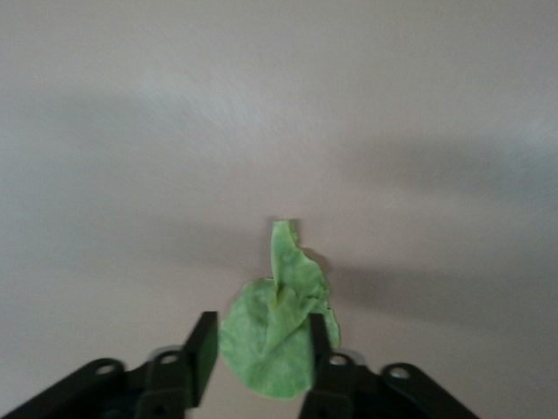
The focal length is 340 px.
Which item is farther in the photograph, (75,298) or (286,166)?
(75,298)

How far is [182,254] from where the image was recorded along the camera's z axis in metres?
0.27

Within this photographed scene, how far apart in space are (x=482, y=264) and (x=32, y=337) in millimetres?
387

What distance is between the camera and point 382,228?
233 mm

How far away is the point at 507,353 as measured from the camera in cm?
23.2

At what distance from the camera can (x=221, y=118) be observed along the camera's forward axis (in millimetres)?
240

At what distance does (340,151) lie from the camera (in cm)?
22.8

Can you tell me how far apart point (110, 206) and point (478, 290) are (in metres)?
0.28

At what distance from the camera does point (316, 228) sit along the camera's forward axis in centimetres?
24.2

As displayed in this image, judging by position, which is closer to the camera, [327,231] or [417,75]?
[417,75]

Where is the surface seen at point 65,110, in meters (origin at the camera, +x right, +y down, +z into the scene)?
(-0.164, -0.076, 0.264)

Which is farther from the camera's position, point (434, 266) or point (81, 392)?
point (434, 266)

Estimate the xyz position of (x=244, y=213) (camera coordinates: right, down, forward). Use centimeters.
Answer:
(-2.5, 0.3, 25.1)

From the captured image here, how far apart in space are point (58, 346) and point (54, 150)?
18.1 cm

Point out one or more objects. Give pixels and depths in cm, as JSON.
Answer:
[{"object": "lettuce", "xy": [276, 332], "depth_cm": 25.6}]

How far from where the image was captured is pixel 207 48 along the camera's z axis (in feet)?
0.76

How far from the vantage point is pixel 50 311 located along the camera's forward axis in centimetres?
30.9

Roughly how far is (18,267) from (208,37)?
0.26 meters
